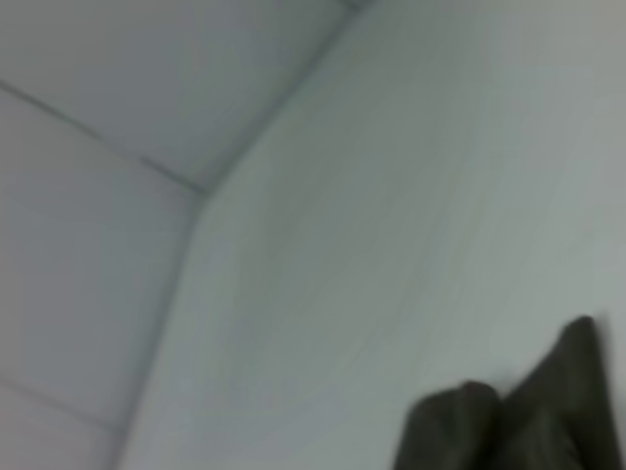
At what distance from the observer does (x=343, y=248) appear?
76.1 centimetres

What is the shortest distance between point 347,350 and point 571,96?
0.721 ft

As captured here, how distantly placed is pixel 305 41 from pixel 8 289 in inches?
17.39

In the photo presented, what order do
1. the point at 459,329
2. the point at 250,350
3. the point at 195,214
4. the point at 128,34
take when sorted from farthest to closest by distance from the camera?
1. the point at 195,214
2. the point at 128,34
3. the point at 250,350
4. the point at 459,329

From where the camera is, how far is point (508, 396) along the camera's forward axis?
44.8 centimetres

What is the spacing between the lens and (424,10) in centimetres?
88.1

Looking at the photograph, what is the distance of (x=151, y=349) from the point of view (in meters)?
1.174

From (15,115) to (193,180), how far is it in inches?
9.54

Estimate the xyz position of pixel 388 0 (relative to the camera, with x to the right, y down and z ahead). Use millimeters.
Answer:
(76, -238, 1007)

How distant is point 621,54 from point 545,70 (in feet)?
0.246

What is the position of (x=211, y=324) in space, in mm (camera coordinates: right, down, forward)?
(-103, 92, 998)

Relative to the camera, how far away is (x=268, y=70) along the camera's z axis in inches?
45.92

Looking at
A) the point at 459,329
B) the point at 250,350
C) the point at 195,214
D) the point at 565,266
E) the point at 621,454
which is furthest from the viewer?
the point at 195,214

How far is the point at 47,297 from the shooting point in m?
1.138

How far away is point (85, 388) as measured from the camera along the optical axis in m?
1.102

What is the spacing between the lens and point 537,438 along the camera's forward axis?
1.235 feet

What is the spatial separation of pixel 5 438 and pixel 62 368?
10.6cm

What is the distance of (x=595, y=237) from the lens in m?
0.461

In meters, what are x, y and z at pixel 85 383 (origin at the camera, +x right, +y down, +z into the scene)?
(-0.258, 0.168, 1.106)

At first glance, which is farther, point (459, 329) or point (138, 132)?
point (138, 132)

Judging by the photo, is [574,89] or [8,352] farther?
[8,352]

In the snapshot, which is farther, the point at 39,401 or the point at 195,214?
the point at 195,214

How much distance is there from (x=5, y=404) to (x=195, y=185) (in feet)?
1.356
